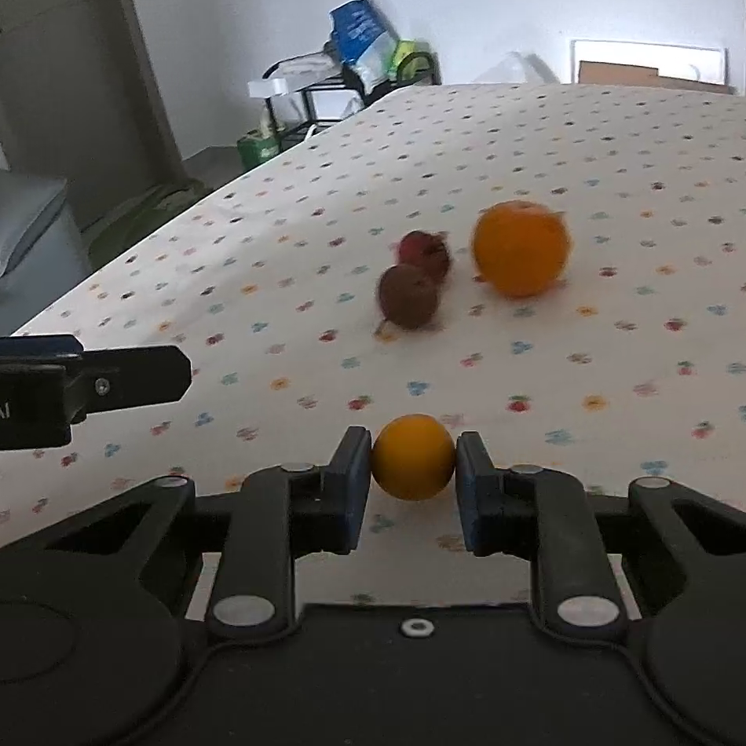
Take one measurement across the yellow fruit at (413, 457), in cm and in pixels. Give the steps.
Physical size ≈ 2.0 cm
Opposite edges: (413, 415), (413, 500)
Apparent size = 500 - 415 = 85 px
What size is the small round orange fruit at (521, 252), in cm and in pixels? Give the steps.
Physical size ≈ 4.0 cm
Opposite edges: (521, 201), (521, 298)
Apparent size = 298 - 201 = 97 px
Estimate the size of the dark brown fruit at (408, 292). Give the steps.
Physical size ≈ 2.6 cm
Opposite edges: (408, 265), (408, 330)
Apparent size = 330 - 265 = 65 px
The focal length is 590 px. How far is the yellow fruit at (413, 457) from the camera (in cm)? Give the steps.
Distance = focal length × physical size / apparent size = 590 × 2.0 / 85 = 13.9 cm
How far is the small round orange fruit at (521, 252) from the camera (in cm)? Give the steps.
Distance = focal length × physical size / apparent size = 590 × 4.0 / 97 = 24.3 cm
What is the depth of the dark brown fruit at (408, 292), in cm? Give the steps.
Distance = focal length × physical size / apparent size = 590 × 2.6 / 65 = 23.6 cm
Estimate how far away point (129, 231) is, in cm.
223.1
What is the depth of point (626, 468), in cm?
16.7
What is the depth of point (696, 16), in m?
1.335
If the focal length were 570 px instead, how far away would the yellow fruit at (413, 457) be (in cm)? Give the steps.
Distance = focal length × physical size / apparent size = 570 × 2.0 / 85 = 13.4 cm
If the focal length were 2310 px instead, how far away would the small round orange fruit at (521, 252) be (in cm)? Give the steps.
Distance = focal length × physical size / apparent size = 2310 × 4.0 / 97 = 95.3 cm
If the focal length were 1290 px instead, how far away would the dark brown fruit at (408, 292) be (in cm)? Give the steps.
Distance = focal length × physical size / apparent size = 1290 × 2.6 / 65 = 51.6 cm
